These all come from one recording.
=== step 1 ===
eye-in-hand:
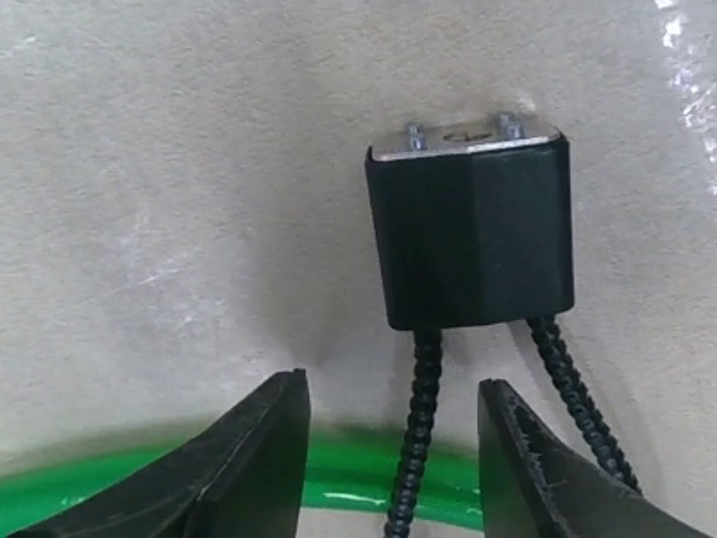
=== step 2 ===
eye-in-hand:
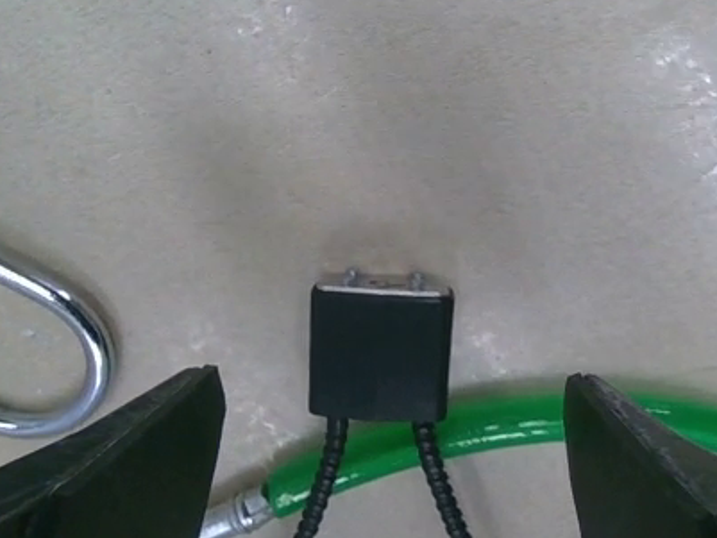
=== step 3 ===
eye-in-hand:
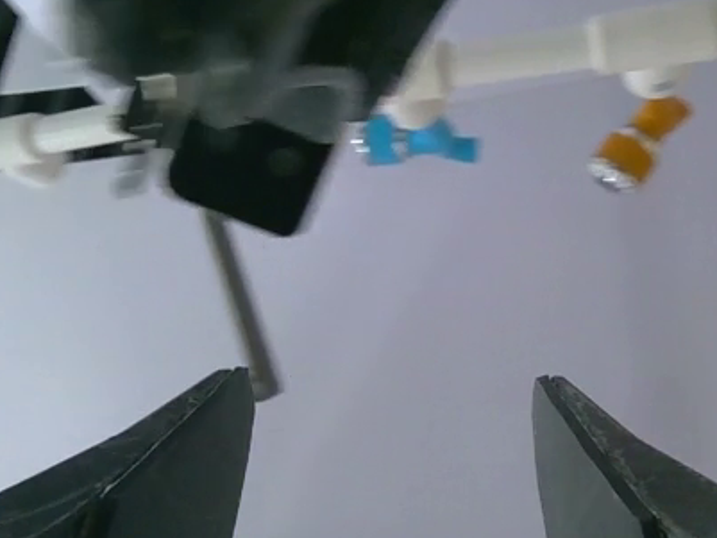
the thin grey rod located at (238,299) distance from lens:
55 cm.
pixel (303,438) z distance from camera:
72 cm.
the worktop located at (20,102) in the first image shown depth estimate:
14 cm.
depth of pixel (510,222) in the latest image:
76 cm.
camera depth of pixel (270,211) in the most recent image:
22 cm.
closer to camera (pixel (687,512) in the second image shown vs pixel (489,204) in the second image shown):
Pixel (687,512) in the second image shown.
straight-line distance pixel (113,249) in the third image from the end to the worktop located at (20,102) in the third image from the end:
3 cm.
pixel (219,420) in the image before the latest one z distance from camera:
15 cm.
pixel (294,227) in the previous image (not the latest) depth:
19 cm.
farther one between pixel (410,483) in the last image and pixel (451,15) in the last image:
Pixel (451,15) in the last image.
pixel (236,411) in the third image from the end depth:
12 cm.
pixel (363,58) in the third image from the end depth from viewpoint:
13 cm.
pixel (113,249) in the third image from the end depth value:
15 cm.
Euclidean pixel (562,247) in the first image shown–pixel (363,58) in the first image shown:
5 cm.
